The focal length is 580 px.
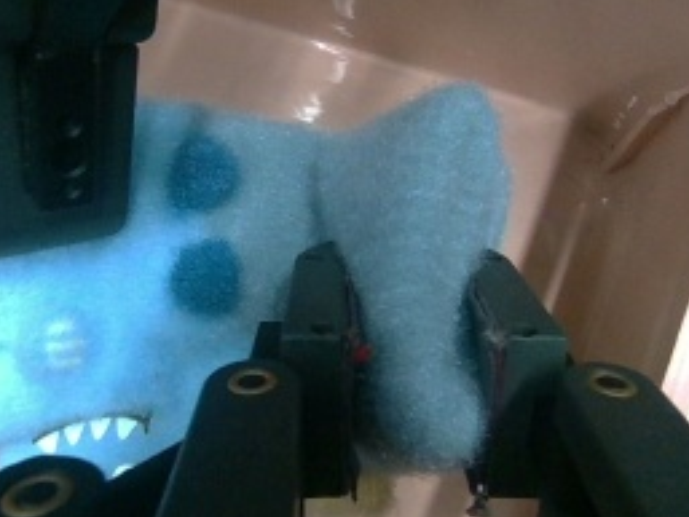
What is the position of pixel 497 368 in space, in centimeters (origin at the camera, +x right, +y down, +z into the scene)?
(1.9, 1.4, 7.4)

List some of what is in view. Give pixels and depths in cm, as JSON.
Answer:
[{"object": "fuzzy light-blue glove", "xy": [178, 274], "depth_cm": 9.0}]

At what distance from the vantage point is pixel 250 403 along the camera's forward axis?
6.5 cm

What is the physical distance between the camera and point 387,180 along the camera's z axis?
0.089 metres

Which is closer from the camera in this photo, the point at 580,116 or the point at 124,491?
the point at 124,491

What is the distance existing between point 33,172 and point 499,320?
0.227ft

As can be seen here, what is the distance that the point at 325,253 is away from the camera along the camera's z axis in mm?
94

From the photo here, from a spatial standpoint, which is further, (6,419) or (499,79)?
(499,79)

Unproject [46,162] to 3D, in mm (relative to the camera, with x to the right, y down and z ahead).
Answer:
(-43, -14, 84)

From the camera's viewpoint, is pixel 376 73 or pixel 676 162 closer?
pixel 676 162

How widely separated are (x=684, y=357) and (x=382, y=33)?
0.115 meters

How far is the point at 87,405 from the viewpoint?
0.324 feet

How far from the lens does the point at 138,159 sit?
0.090 meters

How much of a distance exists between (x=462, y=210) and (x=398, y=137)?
1.5 cm

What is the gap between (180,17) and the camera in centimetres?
19.3

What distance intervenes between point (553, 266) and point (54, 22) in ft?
0.436

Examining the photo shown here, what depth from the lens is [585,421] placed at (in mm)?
64

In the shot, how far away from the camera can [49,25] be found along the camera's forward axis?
0.226 feet
